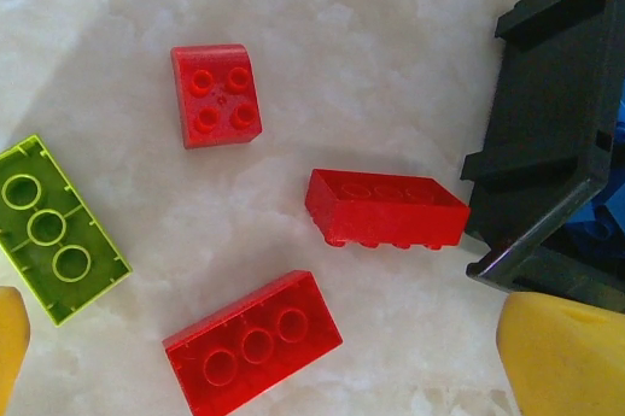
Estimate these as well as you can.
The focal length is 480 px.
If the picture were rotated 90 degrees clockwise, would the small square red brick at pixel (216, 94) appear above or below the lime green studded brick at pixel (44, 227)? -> Below
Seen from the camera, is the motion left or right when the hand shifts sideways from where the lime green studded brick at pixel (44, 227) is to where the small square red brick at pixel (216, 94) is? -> Right
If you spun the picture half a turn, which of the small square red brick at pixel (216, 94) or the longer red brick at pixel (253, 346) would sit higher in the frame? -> The longer red brick
